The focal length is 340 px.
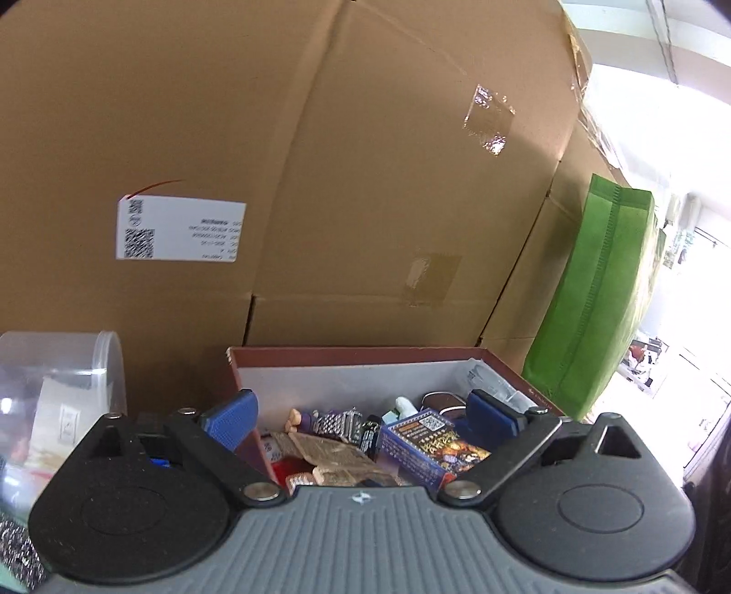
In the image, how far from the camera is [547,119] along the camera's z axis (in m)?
0.290

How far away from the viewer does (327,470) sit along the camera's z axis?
184 millimetres

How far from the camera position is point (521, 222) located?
363 millimetres

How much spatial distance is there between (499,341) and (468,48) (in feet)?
1.320

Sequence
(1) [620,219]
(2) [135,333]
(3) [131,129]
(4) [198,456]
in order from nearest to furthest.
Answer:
(4) [198,456]
(3) [131,129]
(2) [135,333]
(1) [620,219]

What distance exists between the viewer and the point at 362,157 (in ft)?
0.706

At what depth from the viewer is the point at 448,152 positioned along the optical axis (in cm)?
25.0

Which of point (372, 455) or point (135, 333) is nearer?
point (135, 333)

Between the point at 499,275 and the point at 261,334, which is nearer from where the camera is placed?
the point at 261,334

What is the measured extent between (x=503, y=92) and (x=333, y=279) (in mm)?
230

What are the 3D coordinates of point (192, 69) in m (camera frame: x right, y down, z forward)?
(-0.089, -0.128, 0.130)

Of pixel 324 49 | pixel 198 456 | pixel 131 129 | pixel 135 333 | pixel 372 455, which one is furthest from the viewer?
pixel 372 455

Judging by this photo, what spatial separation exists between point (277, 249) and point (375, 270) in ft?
0.298

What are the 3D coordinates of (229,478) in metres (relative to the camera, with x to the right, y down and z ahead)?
(-0.028, 0.036, 0.064)

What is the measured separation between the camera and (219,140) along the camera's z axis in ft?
0.531

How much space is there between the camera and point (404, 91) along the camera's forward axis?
0.199 m

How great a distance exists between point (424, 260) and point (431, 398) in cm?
13.9

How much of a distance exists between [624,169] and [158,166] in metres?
0.749

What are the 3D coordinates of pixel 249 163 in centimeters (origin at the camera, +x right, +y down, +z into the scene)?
(-6.5, -8.7, 17.9)

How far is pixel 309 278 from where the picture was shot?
24.8 cm

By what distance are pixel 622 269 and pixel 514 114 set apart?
239 mm

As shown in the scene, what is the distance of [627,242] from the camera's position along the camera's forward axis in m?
0.325

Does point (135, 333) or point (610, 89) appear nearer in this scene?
point (135, 333)
